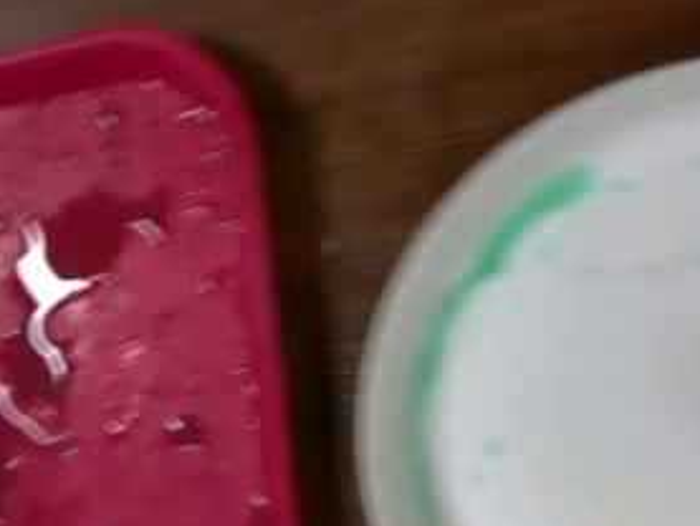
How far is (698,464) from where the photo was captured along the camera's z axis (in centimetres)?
22.3

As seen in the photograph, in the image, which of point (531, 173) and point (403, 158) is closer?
point (531, 173)

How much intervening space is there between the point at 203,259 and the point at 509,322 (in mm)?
97

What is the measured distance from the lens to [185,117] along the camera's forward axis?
262mm

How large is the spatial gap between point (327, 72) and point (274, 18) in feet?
0.083

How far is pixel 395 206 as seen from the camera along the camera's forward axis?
24.9 centimetres

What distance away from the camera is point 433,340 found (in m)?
0.227

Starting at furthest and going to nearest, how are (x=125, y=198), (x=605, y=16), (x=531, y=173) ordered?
(x=125, y=198) > (x=605, y=16) > (x=531, y=173)

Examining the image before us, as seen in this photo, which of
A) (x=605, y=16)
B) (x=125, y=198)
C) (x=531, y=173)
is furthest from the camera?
(x=125, y=198)

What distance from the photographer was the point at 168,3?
0.268 m

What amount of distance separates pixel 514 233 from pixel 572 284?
22mm

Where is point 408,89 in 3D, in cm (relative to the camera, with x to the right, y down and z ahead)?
(1.7, -5.2, 24.8)

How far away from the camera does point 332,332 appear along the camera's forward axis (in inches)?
9.91

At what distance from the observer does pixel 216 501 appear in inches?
10.18

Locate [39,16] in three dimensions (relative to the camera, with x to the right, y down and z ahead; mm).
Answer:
(-109, -86, 280)

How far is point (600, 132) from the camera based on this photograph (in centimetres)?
21.3

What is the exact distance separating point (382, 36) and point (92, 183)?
0.107m

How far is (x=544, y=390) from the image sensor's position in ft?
0.755

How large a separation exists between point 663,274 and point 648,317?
0.47 inches

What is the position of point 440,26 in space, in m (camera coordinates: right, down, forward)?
(0.026, -0.070, 0.247)

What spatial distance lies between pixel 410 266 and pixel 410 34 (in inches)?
3.06

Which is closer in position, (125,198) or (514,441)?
(514,441)

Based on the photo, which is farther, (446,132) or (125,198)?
(125,198)
